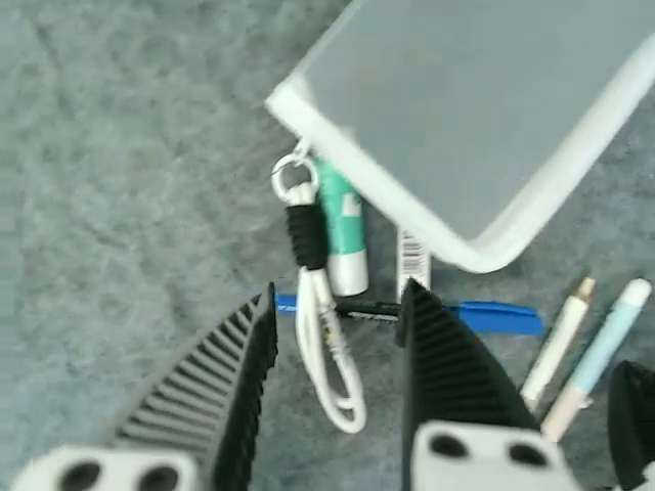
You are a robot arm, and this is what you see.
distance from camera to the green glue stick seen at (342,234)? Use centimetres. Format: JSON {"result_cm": 23}
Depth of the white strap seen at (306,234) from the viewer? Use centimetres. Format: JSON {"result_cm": 22}
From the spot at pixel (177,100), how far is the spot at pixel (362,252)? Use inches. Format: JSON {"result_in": 4}
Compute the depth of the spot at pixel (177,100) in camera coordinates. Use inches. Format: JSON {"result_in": 9}
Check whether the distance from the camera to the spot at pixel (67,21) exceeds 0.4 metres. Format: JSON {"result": false}
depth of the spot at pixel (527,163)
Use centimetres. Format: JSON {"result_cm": 24}
